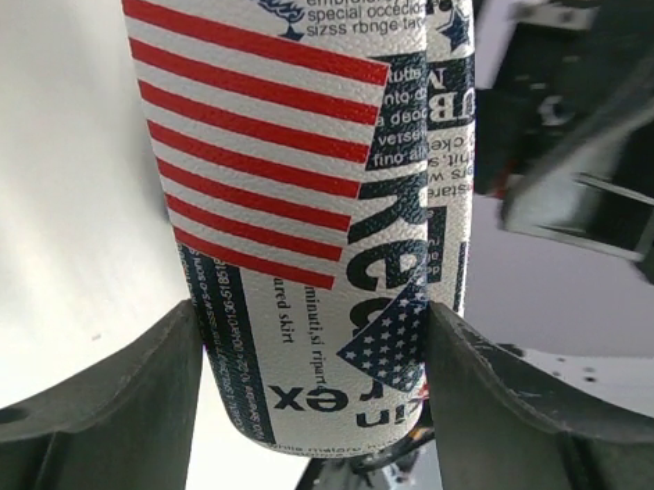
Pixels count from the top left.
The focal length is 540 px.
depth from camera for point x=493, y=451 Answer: 82 mm
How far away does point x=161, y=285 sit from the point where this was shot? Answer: 339 mm
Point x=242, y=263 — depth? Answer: 121 mm
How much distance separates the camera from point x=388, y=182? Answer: 111 mm
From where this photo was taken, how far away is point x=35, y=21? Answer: 284 mm
